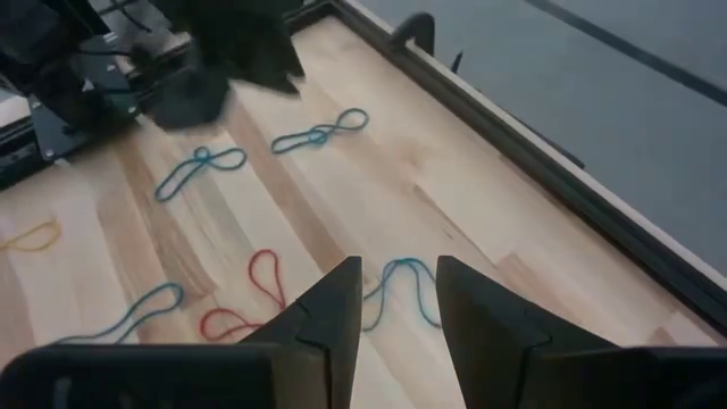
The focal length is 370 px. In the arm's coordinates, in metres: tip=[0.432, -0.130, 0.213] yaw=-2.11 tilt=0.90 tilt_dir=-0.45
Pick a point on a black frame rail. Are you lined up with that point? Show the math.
Black frame rail: pixel (677, 276)
Where the gripper would land if lowered vertically: (408, 369)
Error right in the image ≈ 0.227 m
Error up in the image ≈ 0.066 m
Image right, in the arm's axes = (cos(yaw), sin(yaw)) = (cos(-2.11), sin(-2.11)) = (-0.513, -0.858)
Image up, in the arm's axes = (-sin(yaw), cos(yaw)) = (0.858, -0.513)
Move = error right × image right + error up × image up = 0.227 × (-0.513, -0.858) + 0.066 × (0.858, -0.513) = (-0.060, -0.229) m
New position = tip + move = (0.432, -0.130) + (-0.060, -0.229) = (0.372, -0.359) m
Distance to move = √((-0.060)² + (-0.229)²) = 0.237 m
Lined up (within 0.02 m)? 0.237 ≥ 0.02, so no
